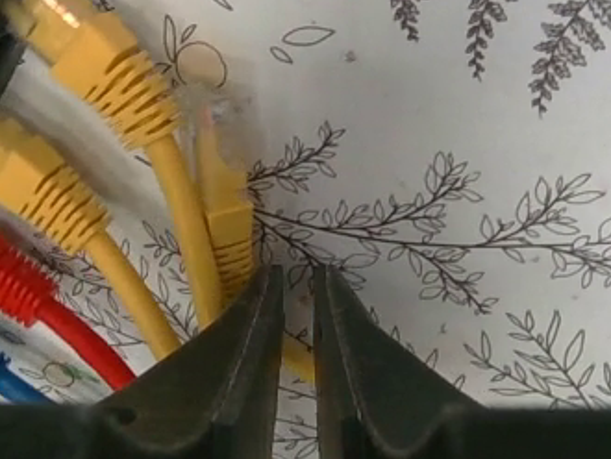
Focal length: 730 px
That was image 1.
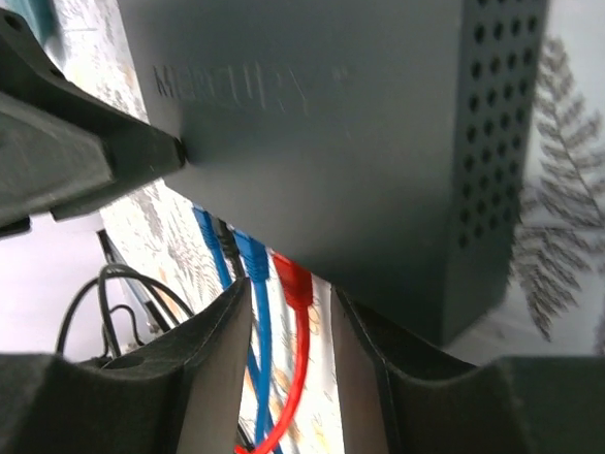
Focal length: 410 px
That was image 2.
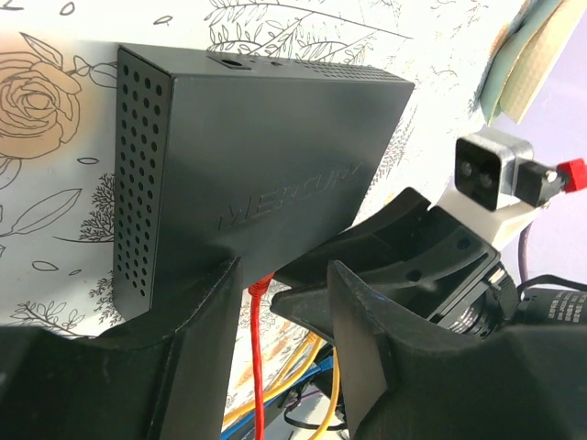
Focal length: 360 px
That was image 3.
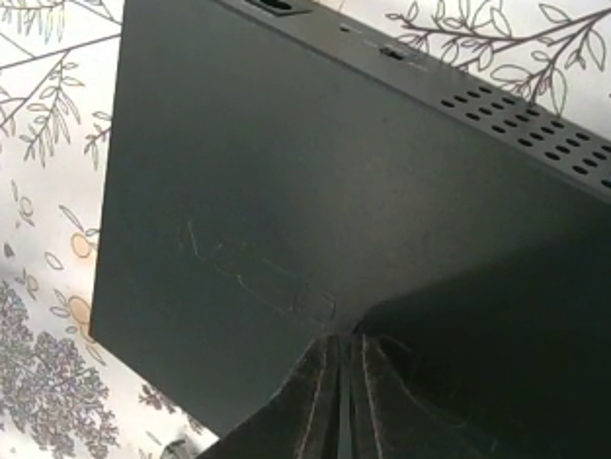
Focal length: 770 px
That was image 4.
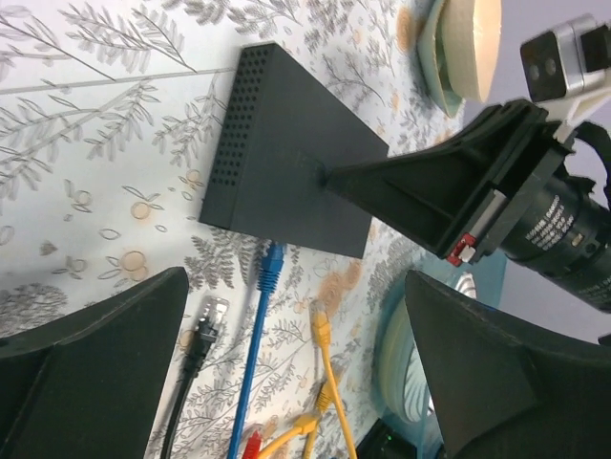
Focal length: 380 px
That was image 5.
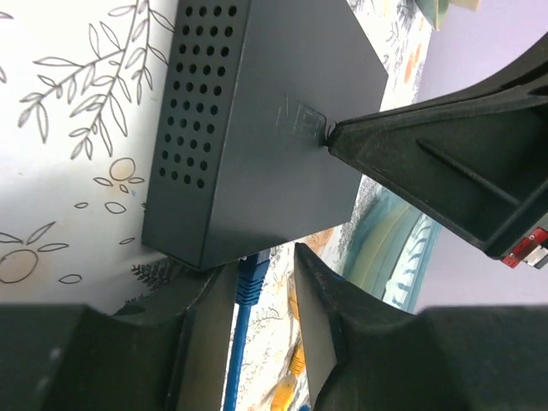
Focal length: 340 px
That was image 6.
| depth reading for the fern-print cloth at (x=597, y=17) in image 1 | 0.116 metres |
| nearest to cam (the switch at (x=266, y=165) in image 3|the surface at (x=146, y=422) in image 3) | The surface at (x=146, y=422) in image 3 |
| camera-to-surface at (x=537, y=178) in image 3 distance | 0.197 metres |
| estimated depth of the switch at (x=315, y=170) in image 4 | 0.143 metres |
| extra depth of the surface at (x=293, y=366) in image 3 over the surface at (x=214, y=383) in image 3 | 0.374 metres |
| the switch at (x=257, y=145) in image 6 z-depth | 0.102 metres |
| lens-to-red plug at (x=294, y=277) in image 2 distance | 0.146 metres |
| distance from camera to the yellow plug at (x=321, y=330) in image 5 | 0.315 metres |
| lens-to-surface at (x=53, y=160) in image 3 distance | 0.096 metres |
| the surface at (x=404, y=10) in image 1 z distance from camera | 0.122 metres |
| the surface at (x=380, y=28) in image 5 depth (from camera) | 0.321 metres |
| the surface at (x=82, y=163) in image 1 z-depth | 0.153 metres |
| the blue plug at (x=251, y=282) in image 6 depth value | 0.145 metres |
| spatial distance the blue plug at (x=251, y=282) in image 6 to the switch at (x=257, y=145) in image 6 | 0.067 metres |
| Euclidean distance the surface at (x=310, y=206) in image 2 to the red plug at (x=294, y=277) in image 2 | 0.048 metres |
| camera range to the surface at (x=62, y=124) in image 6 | 0.075 metres |
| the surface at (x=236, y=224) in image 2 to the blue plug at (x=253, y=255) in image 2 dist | 0.023 metres |
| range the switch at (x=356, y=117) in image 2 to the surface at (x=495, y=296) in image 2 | 0.051 metres |
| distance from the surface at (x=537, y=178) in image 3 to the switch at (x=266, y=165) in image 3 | 0.161 metres |
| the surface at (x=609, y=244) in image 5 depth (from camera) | 0.215 metres |
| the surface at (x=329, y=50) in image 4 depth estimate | 0.136 metres |
